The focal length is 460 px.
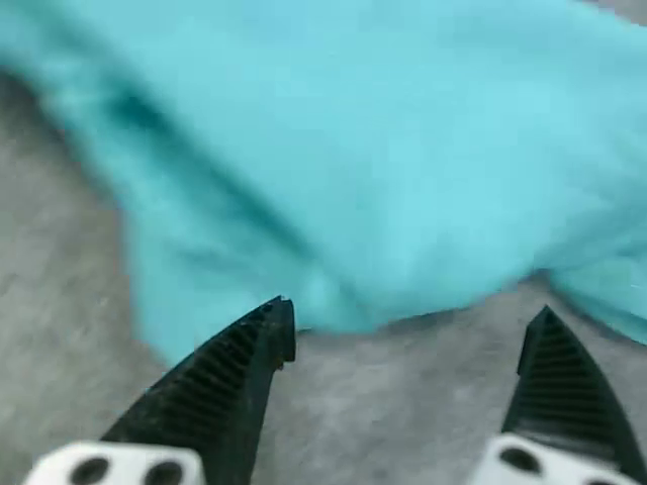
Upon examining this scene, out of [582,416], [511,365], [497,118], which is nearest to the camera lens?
[582,416]

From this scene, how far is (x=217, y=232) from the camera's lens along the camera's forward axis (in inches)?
6.99

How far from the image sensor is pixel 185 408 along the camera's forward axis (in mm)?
88

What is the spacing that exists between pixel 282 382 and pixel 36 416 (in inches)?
4.34

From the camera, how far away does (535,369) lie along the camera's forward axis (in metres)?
0.10

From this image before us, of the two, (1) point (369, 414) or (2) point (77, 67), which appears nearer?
(2) point (77, 67)

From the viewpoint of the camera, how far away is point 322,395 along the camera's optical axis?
0.652 ft

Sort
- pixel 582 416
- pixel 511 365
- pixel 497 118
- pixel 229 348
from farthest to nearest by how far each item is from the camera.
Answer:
pixel 511 365
pixel 497 118
pixel 229 348
pixel 582 416

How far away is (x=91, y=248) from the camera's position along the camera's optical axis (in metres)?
0.18

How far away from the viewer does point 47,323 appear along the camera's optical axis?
192mm

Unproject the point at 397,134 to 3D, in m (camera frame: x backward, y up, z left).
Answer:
(-0.163, 0.036, -0.029)

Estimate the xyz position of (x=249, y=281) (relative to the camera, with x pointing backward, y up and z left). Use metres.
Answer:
(-0.181, -0.018, 0.027)

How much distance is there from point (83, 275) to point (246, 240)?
0.226 feet

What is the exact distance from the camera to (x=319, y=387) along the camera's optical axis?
198 millimetres

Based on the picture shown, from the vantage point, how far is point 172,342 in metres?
0.19

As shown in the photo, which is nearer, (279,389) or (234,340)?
(234,340)

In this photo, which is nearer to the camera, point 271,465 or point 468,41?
point 468,41

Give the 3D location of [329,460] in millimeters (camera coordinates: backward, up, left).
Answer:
(-206, -100, -5)

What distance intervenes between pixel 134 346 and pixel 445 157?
0.15 m

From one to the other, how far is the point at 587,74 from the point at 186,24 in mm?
147

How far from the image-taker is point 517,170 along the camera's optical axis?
16.0 centimetres
